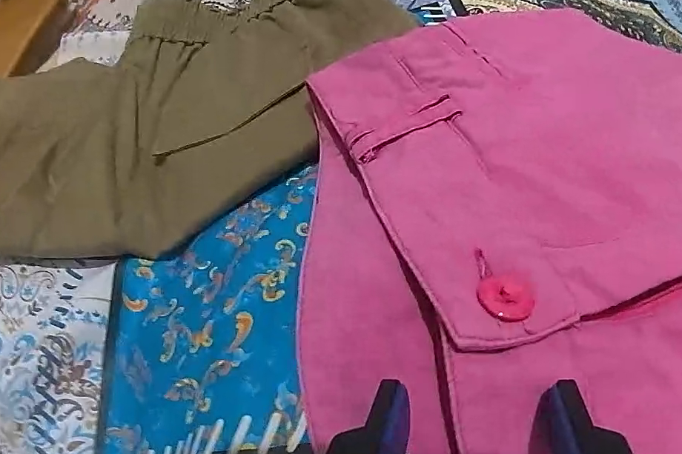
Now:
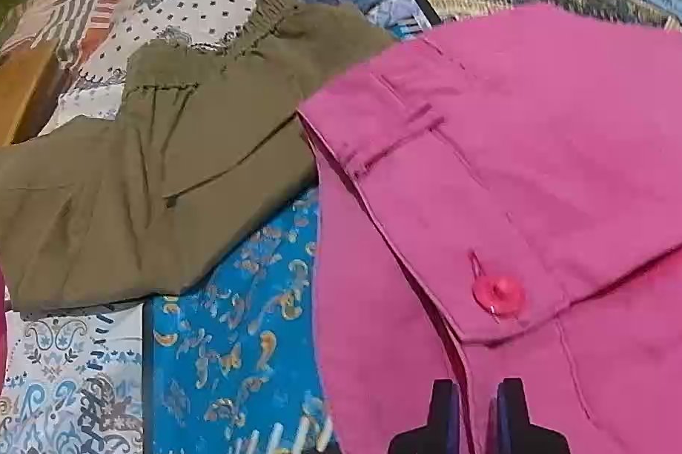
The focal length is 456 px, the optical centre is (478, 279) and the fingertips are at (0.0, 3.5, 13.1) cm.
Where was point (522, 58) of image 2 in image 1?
[547, 61]
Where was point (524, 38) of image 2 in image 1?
[550, 42]
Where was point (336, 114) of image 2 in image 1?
[348, 91]
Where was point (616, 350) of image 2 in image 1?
[624, 372]
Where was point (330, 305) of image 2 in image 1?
[317, 292]
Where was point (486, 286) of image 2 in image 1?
[493, 288]
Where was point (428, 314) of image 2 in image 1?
[423, 314]
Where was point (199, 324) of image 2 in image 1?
[171, 293]
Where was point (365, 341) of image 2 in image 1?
[351, 335]
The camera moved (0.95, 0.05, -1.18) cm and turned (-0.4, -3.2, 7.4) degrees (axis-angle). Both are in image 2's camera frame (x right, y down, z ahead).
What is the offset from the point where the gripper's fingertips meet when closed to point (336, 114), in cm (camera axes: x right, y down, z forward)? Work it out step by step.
In image 1: (348, 91)
Lens distortion: too large to triangulate
Depth by eye ≈ 20.7 cm
Right of the camera ≈ -7.0 cm
Down from the camera ≈ -8.2 cm
Offset = (right, down, depth) - fingertips = (-7.0, -8.2, 20.7) - (0.0, 3.5, 13.1) = (-7.0, -11.7, 7.6) cm
Between the fingers? no
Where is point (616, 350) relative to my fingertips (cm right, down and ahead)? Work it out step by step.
In image 1: (624, 372)
Lens distortion: small
Without the rotation = (624, 372) rotated by (0.4, 3.2, -7.4) degrees = (663, 349)
Shift in x = 663 - 616 = 47 px
Pixels from centre = 663 - 478 = 185 px
Depth = (focal length · move right - pixels from centre · move ahead) / shift = (456 · 0.95 - 185 · (-1.18)) / 47 = (433.2 - (-218.3)) / 47 = 651.5 / 47 = 13.9 cm
Right of the camera ≈ 4.4 cm
Down from the camera ≈ 2.3 cm
Offset = (right, down, depth) - fingertips = (4.4, 2.3, 13.9) - (0.0, 3.5, 13.1) = (4.4, -1.2, 0.8) cm
Between the fingers? maybe
